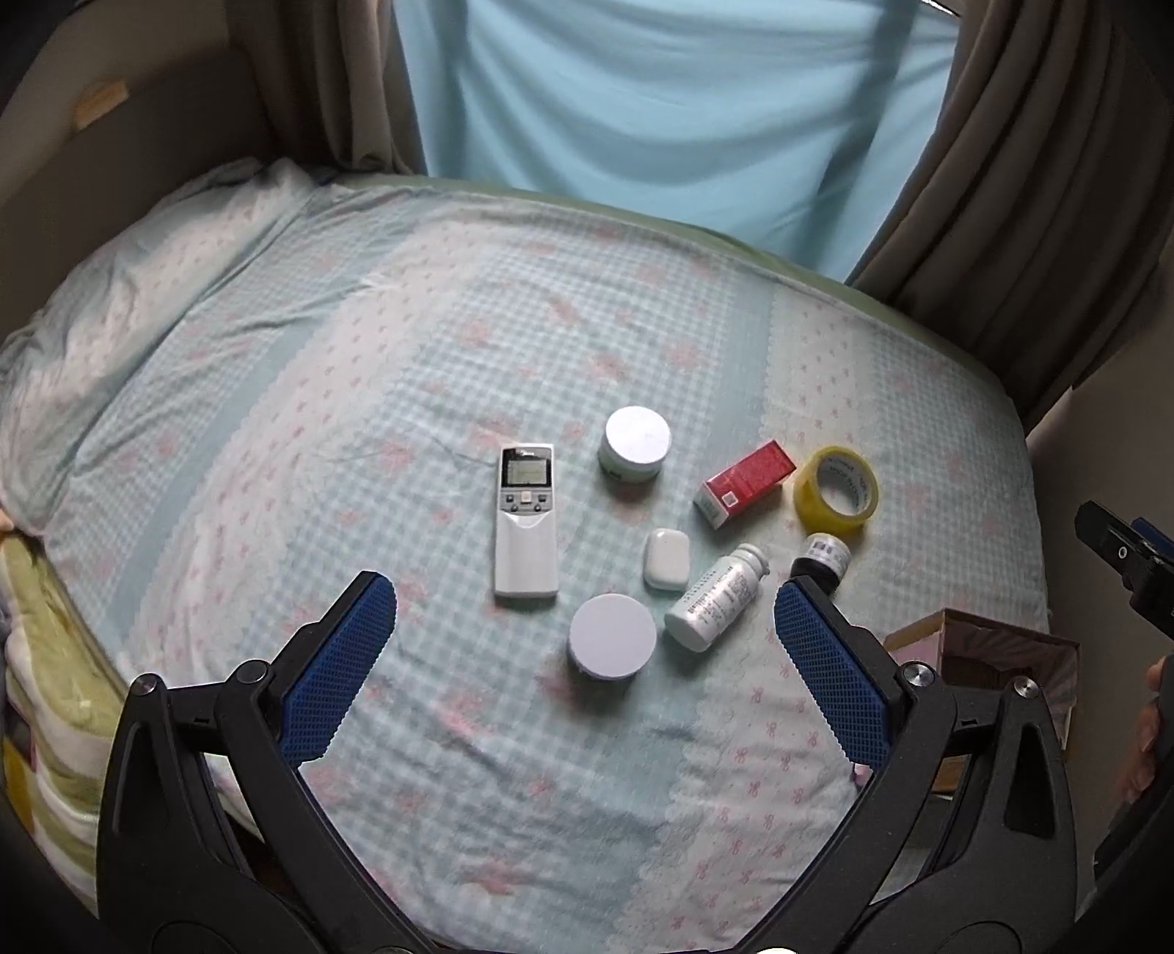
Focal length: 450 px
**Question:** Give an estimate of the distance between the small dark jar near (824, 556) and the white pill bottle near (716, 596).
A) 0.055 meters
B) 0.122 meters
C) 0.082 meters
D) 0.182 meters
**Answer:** B

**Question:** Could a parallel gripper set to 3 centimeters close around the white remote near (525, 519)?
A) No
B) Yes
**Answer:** A

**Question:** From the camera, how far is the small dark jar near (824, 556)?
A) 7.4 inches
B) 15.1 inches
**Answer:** B

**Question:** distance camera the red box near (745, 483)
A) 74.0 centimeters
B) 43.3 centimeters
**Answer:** B

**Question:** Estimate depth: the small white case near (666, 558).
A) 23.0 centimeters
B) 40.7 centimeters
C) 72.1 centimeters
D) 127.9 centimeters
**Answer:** B

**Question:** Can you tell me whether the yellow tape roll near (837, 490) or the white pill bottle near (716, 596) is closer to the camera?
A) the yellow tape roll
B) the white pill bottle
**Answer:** B

